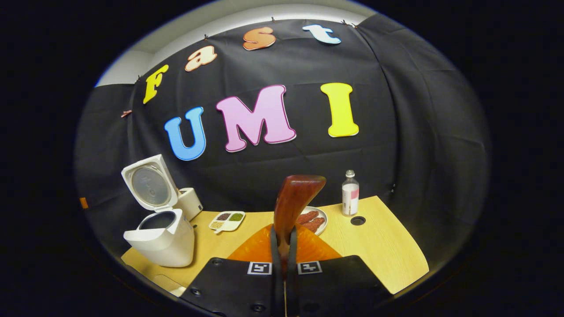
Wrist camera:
the point at (x=312, y=126) to the white toaster at (x=190, y=202) dist (mm): 758
the bottle at (x=350, y=193) depth estimate (mm): 408
the divided bean dish at (x=227, y=220) depth (mm): 557
depth reading for the table at (x=379, y=251) (mm): 238
